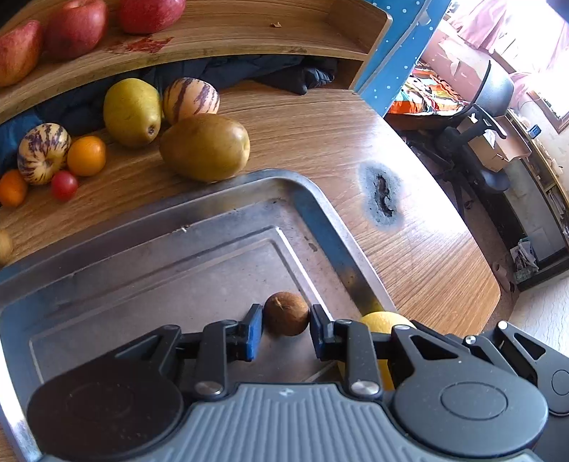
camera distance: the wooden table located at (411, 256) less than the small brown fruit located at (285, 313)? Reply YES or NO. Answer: NO
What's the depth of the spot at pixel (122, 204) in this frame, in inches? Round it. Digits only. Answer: 7
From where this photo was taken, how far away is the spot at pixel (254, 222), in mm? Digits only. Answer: 198
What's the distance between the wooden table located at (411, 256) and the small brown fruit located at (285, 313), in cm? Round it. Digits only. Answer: 15
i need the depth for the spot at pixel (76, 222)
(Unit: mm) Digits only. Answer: 156
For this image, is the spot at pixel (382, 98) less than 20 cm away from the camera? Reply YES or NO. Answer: NO
